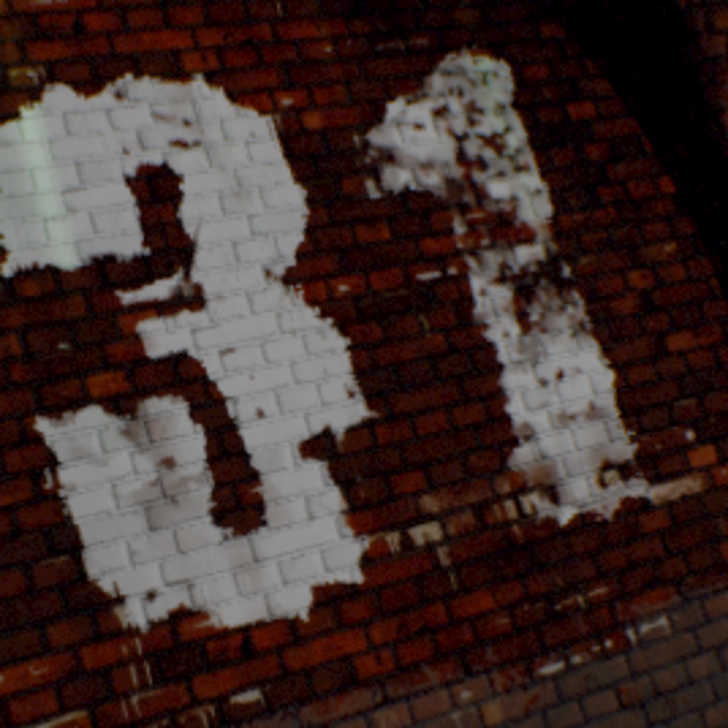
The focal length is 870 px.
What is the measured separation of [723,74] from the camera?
3811 mm

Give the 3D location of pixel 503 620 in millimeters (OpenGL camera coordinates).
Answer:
(468, -902, -3098)

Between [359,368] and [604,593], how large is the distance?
3.97 feet

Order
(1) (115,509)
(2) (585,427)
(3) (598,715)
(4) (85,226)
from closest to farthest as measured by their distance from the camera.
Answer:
(1) (115,509) → (4) (85,226) → (3) (598,715) → (2) (585,427)

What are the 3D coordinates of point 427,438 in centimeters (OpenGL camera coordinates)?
(21, -28, -318)

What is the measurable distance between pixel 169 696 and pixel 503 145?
2472mm

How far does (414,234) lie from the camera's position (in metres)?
3.41

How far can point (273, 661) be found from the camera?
2.69 m

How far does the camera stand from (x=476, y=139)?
3.67m

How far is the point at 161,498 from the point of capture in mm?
2691

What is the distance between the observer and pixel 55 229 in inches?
110

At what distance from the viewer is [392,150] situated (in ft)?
11.4

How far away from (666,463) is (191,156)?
2129 mm

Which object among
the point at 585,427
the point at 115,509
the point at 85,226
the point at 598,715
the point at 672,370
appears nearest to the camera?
the point at 115,509

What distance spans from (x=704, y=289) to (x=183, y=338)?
2.22m

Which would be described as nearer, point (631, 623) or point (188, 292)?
point (188, 292)

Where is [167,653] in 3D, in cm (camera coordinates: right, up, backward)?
(-61, -90, -255)

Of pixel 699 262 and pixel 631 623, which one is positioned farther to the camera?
pixel 699 262

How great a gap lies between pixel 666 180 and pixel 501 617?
79.0 inches

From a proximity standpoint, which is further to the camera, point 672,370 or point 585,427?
point 672,370

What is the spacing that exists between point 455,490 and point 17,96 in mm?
2026

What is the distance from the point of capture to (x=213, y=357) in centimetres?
292

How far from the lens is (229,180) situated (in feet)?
10.3
